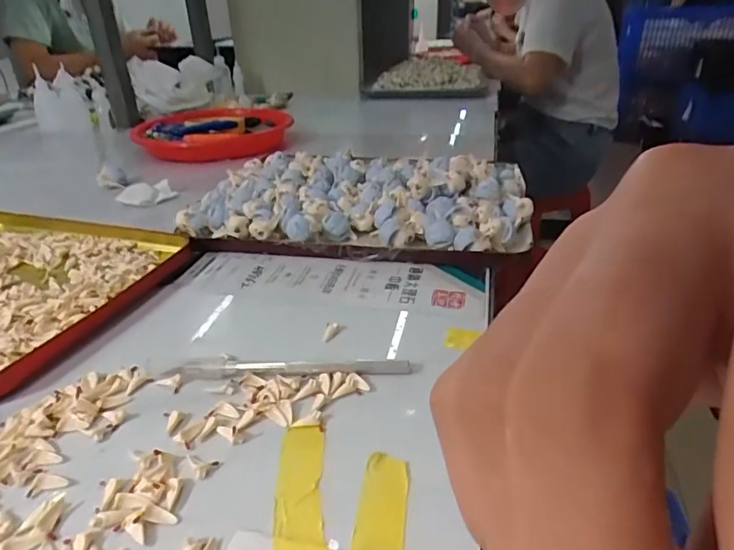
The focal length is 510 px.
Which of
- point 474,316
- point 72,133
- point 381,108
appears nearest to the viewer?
point 474,316

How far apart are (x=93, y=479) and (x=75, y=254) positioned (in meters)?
0.254

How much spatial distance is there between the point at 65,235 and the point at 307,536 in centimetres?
36.5

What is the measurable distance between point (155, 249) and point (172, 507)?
0.867 ft

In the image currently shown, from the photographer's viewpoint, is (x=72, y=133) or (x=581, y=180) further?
(x=581, y=180)

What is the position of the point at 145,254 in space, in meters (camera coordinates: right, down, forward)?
(-0.180, -0.016, 0.416)

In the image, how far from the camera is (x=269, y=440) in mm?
249

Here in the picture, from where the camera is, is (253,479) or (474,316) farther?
(474,316)

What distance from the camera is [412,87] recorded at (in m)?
1.027

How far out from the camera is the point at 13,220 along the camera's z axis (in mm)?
481

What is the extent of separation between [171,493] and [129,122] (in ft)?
2.633

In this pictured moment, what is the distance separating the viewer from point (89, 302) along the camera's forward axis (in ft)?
1.134

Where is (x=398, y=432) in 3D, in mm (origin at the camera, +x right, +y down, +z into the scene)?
(16, 77, 251)

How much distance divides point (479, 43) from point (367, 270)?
4.109 ft

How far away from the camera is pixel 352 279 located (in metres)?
0.383

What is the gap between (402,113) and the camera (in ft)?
3.592

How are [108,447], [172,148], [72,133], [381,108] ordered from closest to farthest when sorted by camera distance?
1. [108,447]
2. [172,148]
3. [72,133]
4. [381,108]

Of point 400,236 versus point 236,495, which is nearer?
point 236,495

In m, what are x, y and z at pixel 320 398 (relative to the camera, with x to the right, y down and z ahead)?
(-0.024, 0.064, 0.268)

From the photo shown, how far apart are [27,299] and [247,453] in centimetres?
21.9

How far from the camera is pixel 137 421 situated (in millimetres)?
261

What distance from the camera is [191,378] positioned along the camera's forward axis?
28.6cm

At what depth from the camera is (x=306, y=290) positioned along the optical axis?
37.0 centimetres
